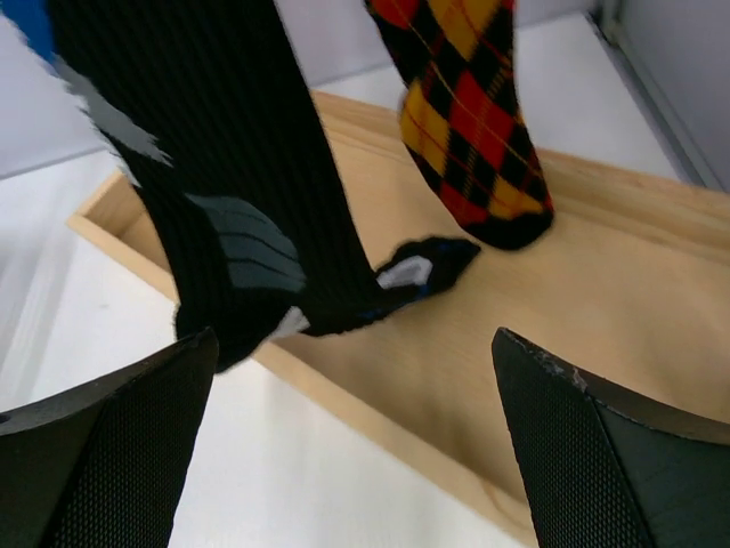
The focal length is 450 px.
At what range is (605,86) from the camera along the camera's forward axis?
40.3cm

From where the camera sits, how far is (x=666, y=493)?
6.6cm

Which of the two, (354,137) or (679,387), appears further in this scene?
(354,137)

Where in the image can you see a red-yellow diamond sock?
[468, 126]

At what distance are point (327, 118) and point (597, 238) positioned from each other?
0.264m

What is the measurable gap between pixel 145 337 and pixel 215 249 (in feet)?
0.979

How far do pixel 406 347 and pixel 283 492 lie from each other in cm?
13.0

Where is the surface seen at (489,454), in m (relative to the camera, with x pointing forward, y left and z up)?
(0.275, -0.077, -0.109)

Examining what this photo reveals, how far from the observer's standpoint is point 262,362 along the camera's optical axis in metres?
0.300

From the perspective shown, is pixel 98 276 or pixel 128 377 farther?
pixel 98 276

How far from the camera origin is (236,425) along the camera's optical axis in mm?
335

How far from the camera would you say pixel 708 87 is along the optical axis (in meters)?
0.346

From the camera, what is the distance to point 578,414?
0.304 ft

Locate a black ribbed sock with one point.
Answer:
[228, 171]

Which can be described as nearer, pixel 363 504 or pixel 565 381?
pixel 565 381

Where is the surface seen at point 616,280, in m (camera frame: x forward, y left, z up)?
(0.307, -0.174, -0.002)

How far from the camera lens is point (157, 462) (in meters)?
0.106

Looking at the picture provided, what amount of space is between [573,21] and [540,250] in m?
0.287

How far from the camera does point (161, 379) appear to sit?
107 mm
